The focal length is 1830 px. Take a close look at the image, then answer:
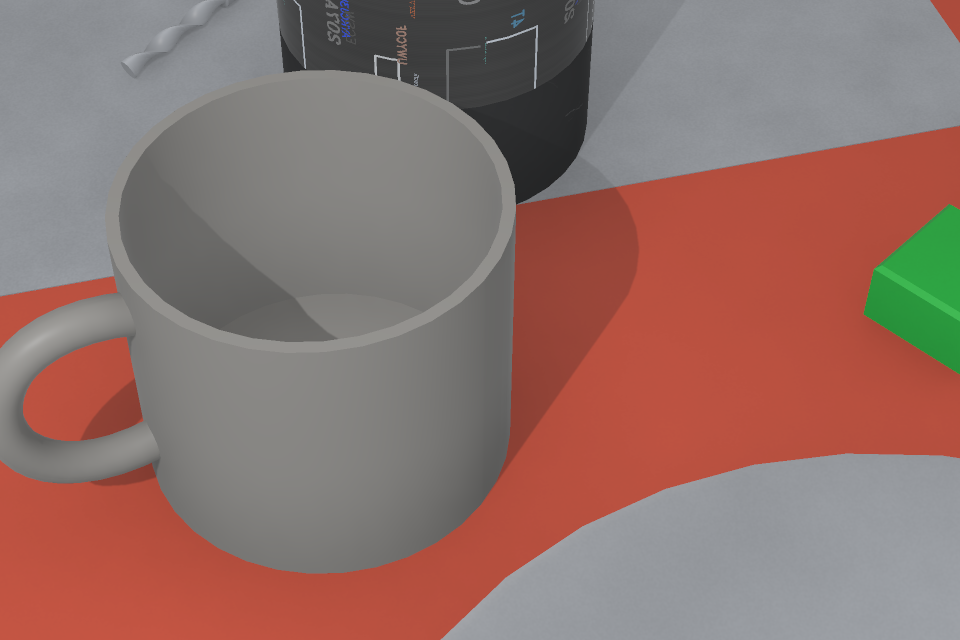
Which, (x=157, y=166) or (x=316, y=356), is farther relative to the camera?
(x=157, y=166)

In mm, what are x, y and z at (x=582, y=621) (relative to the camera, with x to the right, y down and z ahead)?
(23, 66, 402)

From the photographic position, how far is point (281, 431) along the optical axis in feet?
1.28

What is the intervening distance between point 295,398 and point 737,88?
221 millimetres

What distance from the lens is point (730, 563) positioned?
16.31 inches

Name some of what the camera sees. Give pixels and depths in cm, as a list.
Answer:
- mug (300, 259): 47.5 cm

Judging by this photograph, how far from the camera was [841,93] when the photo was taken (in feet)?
1.80

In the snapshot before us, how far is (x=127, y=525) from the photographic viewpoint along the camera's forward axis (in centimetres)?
43.9

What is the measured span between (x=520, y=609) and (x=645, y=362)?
0.10 m

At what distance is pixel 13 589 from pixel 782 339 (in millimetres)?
204

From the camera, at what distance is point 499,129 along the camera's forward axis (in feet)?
1.61

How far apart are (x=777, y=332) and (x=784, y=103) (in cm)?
9.3

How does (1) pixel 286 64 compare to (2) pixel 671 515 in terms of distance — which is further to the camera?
(1) pixel 286 64

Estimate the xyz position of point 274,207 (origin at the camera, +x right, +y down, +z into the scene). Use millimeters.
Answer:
(-52, -28, 459)

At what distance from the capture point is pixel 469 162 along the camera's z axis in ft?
1.40

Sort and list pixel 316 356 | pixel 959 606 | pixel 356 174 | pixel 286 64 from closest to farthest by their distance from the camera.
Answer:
1. pixel 316 356
2. pixel 959 606
3. pixel 356 174
4. pixel 286 64

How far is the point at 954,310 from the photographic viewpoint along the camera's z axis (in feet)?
1.51

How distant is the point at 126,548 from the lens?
434mm
